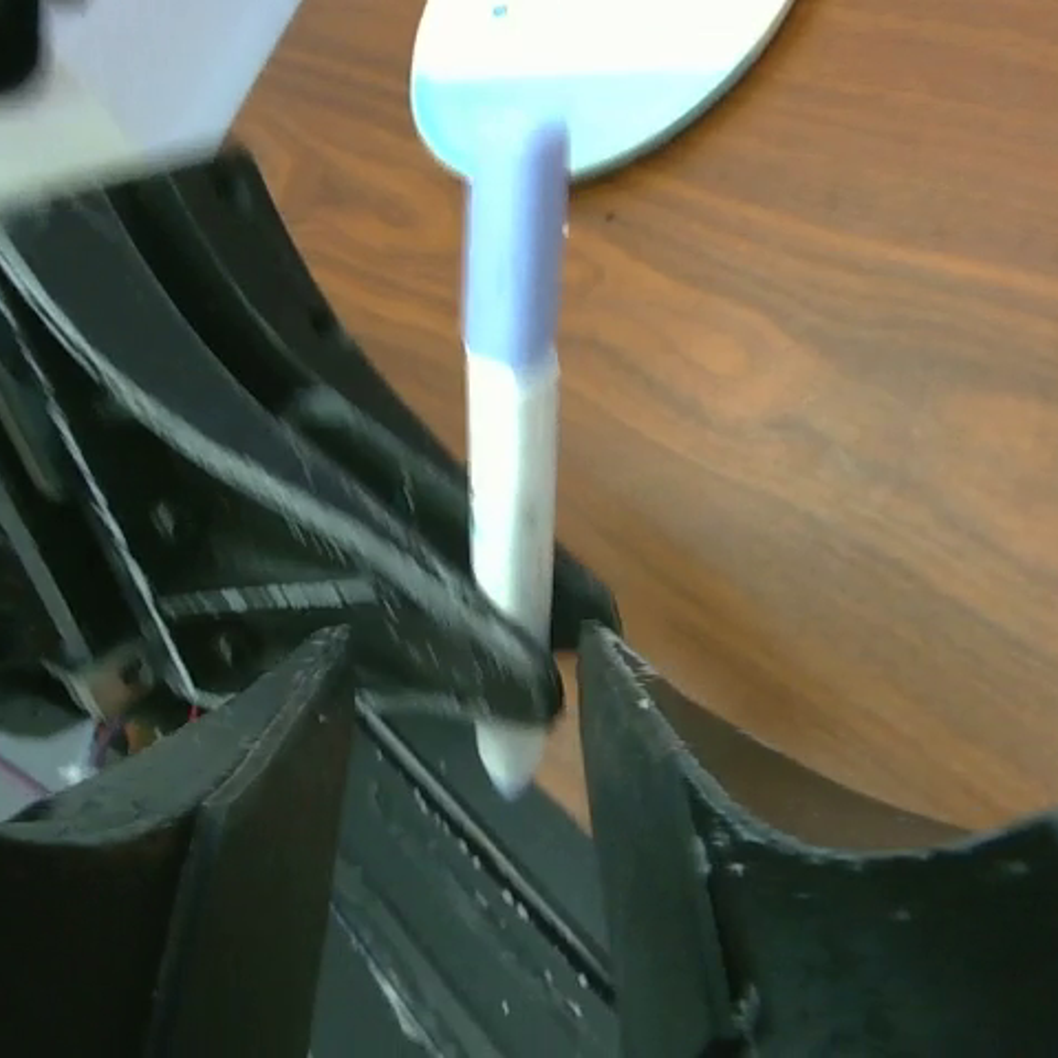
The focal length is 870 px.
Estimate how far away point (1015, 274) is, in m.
0.276
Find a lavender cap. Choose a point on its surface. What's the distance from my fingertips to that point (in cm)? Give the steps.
Where the fingertips would meet: pixel (461, 647), depth ≈ 14.9 cm
Lavender cap: pixel (519, 197), depth ≈ 10.3 cm
Forward = object depth - fingertip depth = 10.3 - 14.9 = -4.6 cm
Right of the fingertips ≈ 0.7 cm
Down from the fingertips ≈ -5.9 cm
Distance = sqrt(forward^2 + right^2 + down^2) = sqrt((-4.6)^2 + 0.7^2 + (-5.9)^2) = 7.5 cm
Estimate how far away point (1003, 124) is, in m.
0.289
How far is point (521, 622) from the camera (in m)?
0.139
